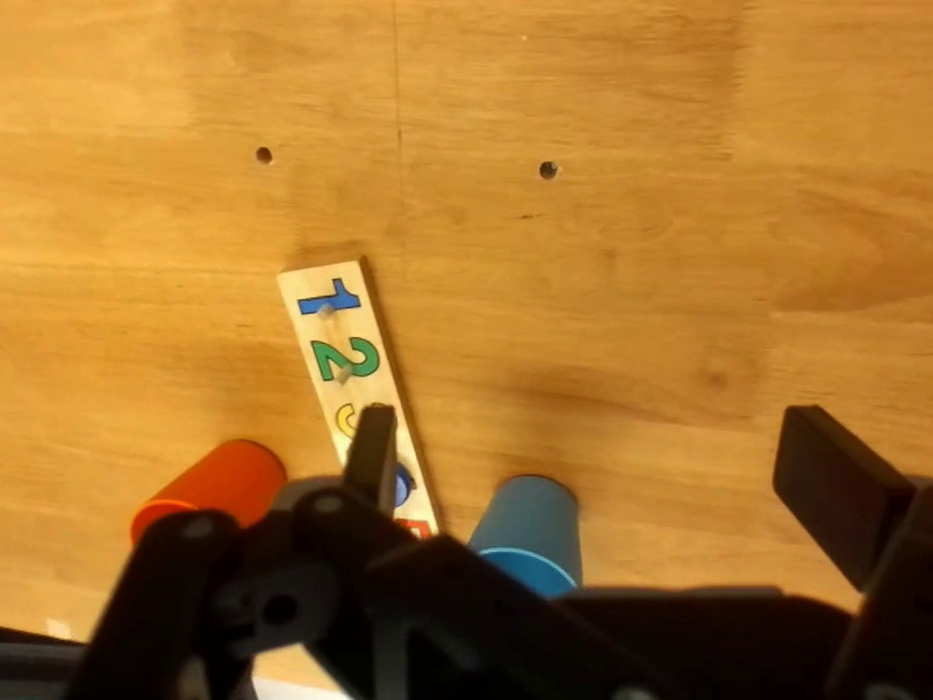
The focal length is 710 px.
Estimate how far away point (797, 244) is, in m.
0.360
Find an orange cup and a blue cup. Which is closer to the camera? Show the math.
Orange cup: at (224, 481), depth ≈ 44.8 cm
Blue cup: at (534, 526), depth ≈ 40.4 cm
Comparison: 40.4 < 44.8
Closer to the camera: blue cup
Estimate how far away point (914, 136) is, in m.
0.328
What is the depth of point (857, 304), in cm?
36.7
